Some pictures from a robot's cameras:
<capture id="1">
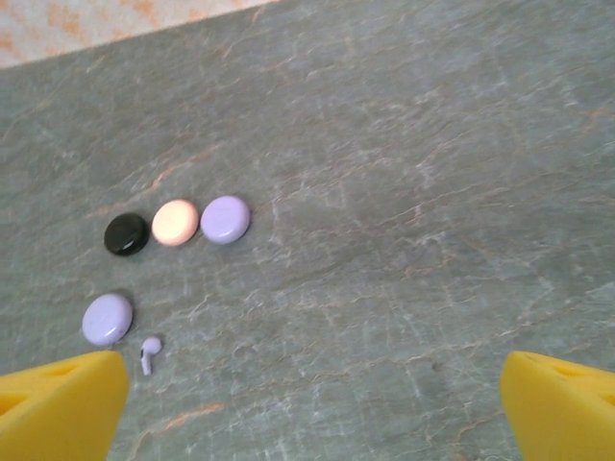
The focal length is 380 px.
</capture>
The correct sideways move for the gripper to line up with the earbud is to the left.
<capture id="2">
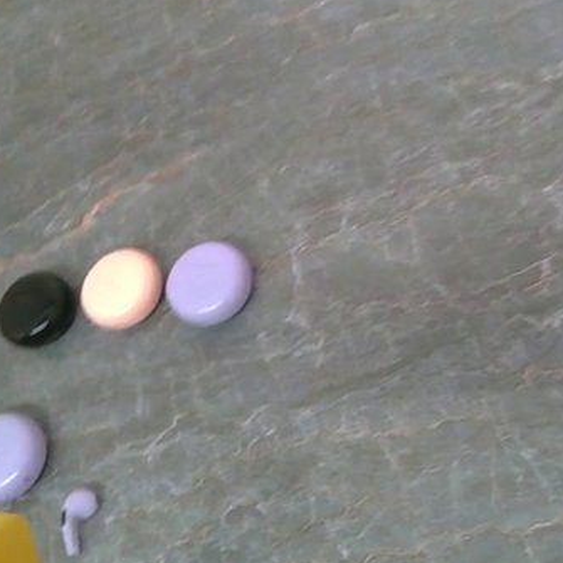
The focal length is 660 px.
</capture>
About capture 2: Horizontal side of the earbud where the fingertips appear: right
